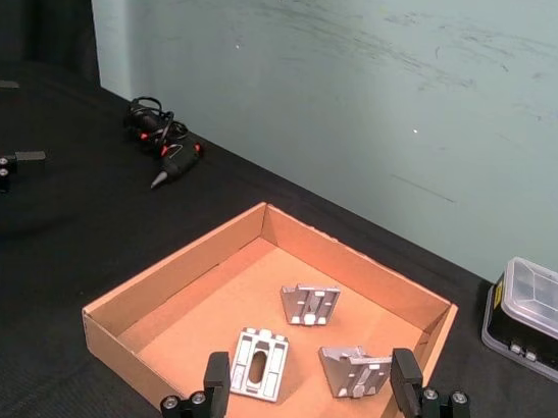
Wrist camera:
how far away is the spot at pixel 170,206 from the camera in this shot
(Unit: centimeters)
43.4 centimeters
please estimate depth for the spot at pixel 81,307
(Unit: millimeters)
300 millimeters
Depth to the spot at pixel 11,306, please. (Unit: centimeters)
28.7 centimeters
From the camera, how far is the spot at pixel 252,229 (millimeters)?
398 millimeters
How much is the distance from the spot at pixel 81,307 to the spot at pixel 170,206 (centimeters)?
15.8 centimeters
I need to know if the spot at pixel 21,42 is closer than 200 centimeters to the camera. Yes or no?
Yes
